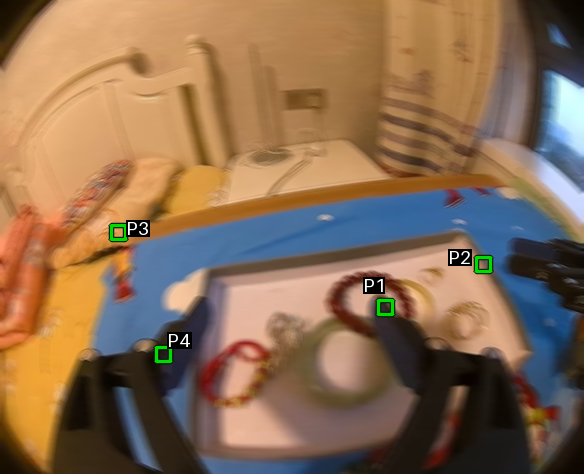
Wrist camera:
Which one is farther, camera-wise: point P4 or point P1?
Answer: point P1
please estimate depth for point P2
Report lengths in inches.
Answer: 7.0 inches
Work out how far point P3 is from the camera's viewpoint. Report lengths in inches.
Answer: 20.3 inches
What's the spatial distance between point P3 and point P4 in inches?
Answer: 25.4 inches
